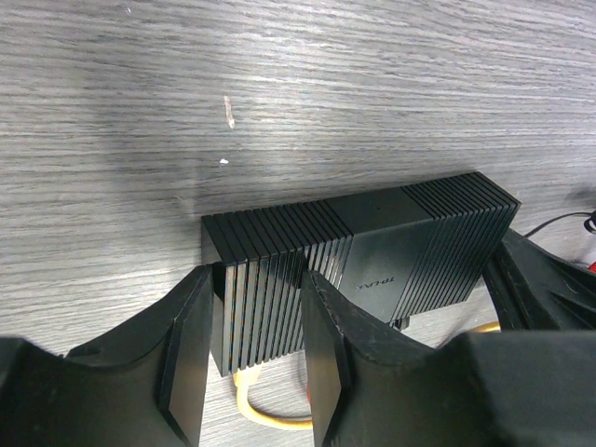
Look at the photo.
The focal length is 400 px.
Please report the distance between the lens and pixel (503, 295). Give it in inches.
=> 8.3 inches
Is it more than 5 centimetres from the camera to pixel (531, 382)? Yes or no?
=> no
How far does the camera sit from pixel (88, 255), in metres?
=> 0.135 metres
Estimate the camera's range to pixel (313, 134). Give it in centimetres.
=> 14.7 centimetres
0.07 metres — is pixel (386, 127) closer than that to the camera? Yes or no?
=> no
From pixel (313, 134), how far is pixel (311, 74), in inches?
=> 0.9 inches
